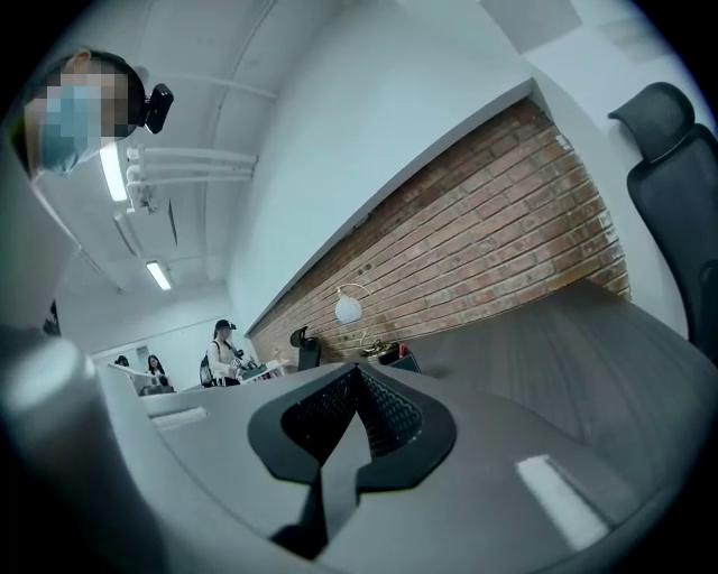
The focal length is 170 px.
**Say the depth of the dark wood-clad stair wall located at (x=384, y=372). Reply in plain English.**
I don't see any dark wood-clad stair wall in this image.

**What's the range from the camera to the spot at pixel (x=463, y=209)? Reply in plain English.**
It's roughly 56.8 cm from the lens.

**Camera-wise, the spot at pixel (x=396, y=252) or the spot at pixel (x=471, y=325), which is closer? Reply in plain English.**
The spot at pixel (x=471, y=325) sits closer.

